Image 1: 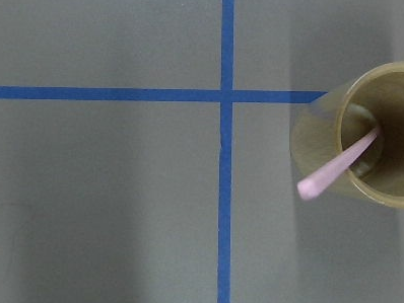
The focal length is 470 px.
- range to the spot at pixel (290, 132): 385 mm.
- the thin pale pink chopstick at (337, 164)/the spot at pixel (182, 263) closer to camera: The thin pale pink chopstick at (337, 164).
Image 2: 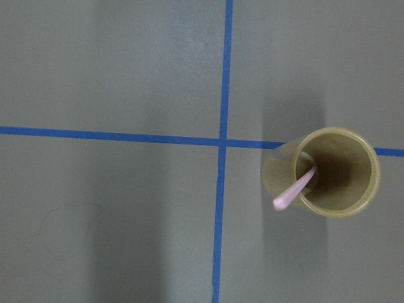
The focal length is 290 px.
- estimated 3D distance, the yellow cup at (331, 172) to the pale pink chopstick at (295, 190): 151 mm.
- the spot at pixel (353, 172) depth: 305 mm.
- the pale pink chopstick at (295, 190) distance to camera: 228 mm.
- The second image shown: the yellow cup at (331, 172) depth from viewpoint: 354 mm.
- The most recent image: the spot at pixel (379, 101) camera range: 405 mm.
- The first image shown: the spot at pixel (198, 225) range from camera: 383 mm.
